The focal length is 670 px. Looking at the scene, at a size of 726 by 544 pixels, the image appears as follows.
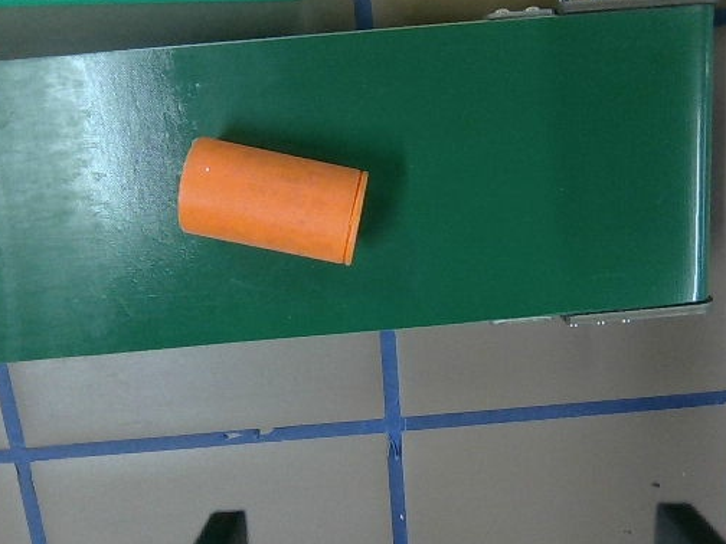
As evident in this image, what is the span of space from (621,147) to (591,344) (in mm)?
145

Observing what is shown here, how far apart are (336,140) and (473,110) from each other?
6.9 cm

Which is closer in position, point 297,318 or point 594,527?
point 297,318

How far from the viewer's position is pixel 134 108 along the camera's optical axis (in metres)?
0.33

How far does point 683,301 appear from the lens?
347mm

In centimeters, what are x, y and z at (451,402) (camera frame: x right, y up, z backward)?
(5.8, -8.5, -43.6)

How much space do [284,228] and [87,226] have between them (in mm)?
108

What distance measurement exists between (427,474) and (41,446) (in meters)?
0.25

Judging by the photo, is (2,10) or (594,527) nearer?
(2,10)

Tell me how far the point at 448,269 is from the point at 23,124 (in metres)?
0.22

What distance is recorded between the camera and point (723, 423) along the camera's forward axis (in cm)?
43.7

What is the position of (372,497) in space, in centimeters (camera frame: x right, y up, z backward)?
(0.6, -15.3, -45.2)

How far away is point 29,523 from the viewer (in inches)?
18.08

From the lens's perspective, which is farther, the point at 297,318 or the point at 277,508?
the point at 277,508

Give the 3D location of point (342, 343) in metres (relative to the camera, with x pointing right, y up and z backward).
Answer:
(-0.013, -0.045, -0.428)

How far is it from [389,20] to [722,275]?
10.21 inches

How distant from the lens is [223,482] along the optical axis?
45.1cm

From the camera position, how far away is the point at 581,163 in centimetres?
33.5

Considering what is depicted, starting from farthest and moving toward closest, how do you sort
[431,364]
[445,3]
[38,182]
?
[431,364]
[445,3]
[38,182]

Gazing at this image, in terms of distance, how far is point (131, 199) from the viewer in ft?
1.13

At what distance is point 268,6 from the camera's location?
0.38 m

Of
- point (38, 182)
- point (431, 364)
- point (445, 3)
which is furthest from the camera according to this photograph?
point (431, 364)

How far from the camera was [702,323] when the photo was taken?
0.42m
